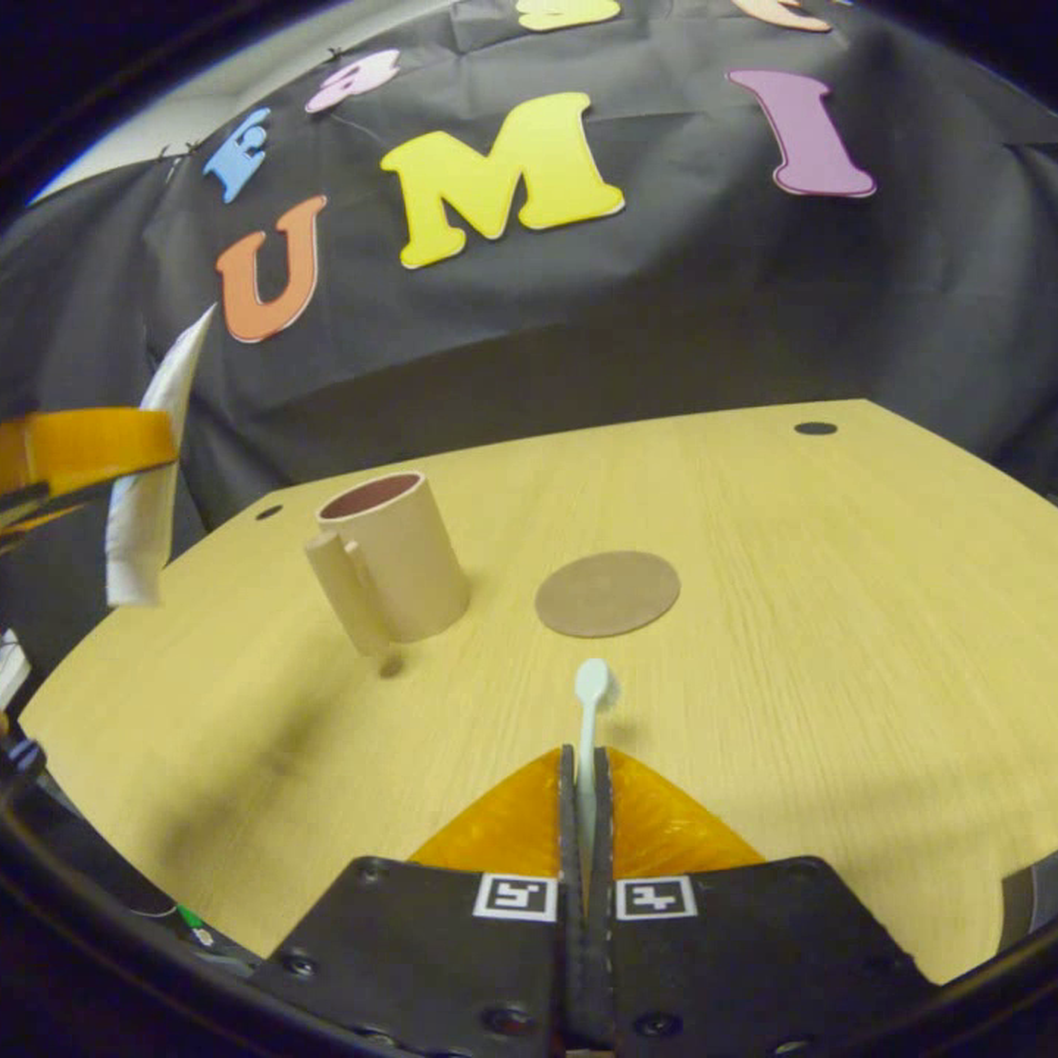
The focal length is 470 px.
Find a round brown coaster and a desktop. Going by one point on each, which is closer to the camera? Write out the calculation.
Round brown coaster: at (606, 592), depth ≈ 29.4 cm
Desktop: at (898, 617), depth ≈ 21.4 cm
Depths: 21.4 < 29.4
Answer: desktop
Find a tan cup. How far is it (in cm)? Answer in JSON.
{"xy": [393, 560], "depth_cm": 25.4}
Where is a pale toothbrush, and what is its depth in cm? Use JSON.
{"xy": [589, 698], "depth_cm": 15.5}
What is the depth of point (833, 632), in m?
0.219
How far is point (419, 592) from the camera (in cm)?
27.0
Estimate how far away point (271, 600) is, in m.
0.371
